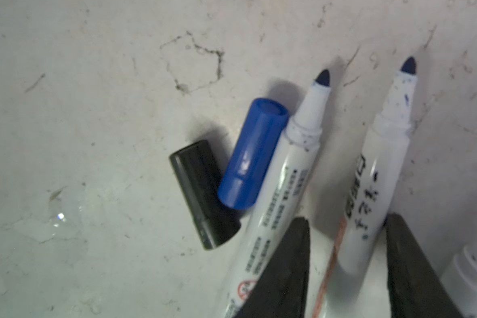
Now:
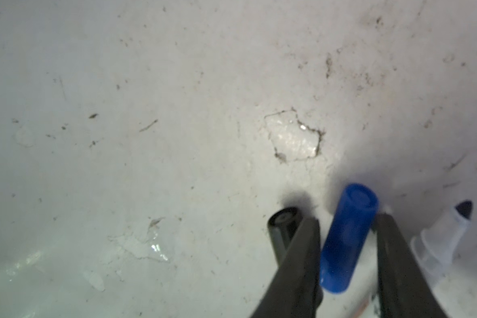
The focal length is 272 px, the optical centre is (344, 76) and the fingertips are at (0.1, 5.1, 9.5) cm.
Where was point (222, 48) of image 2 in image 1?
out of view
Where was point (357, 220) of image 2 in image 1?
[268, 129]
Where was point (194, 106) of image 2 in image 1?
[83, 50]
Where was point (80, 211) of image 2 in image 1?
out of view
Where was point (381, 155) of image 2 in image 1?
[282, 64]
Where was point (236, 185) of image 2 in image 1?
[140, 130]
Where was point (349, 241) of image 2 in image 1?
[258, 151]
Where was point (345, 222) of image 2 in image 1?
[253, 133]
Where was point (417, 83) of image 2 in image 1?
out of view
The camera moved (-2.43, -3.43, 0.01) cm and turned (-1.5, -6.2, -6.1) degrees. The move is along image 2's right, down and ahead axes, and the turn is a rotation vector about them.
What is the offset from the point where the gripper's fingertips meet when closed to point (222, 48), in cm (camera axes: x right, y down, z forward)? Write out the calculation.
In image 1: out of view, so can't triangulate
Depth: about 10.7 cm
Right of the camera = (x - centre x) * depth / focal length = (222 - 344) * 10.7 / 272 = -4.8 cm
Down from the camera = (y - centre y) * depth / focal length = (48 - 76) * 10.7 / 272 = -1.1 cm
From the fingertips = (right, down, depth) - fingertips = (-4.8, -1.1, 10.7) - (0.1, 5.1, 9.5) = (-4.9, -6.2, 1.2) cm
If I closed now, would that point be between the fingertips? no
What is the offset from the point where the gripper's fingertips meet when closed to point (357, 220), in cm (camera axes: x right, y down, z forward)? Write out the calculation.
In image 1: (268, 129)
Lens distortion: small
Without the rotation = (268, 129) rotated by (1.5, 6.2, 6.1) degrees = (294, 114)
Parallax in y = 114 - 220 = -106 px
Pixels from centre = 114 - 76 = 38 px
Depth = (focal length * move down - pixels from centre * move ahead) / parallax = (272 * (-3.43) - 38 * 0.01) / (-106) = (-932.96 - 0.38) / (-106) = -933.34 / (-106) = 8.8 cm
Right of the camera: about 0.4 cm
Down from the camera: about 4.3 cm
From the fingertips = (right, down, depth) - fingertips = (0.4, 4.3, 8.8) - (0.1, 5.1, 9.5) = (0.3, -0.8, -0.7) cm
If I closed now, would that point be between the fingertips? yes
